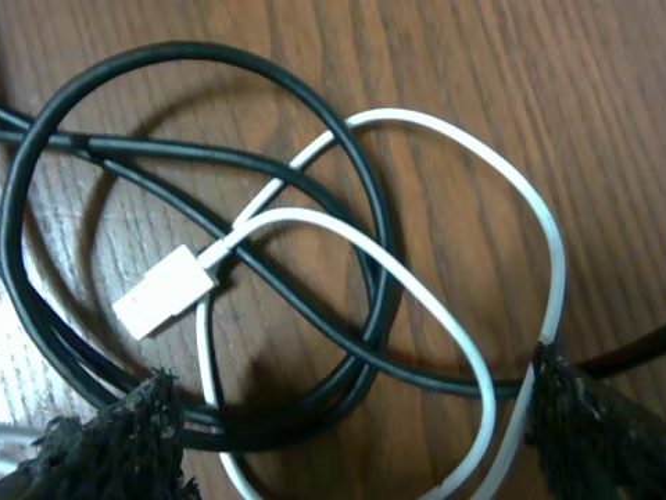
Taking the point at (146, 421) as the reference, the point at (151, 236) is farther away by 46 mm.
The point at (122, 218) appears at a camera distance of 127 mm.
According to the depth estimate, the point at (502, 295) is 136 mm from the camera.
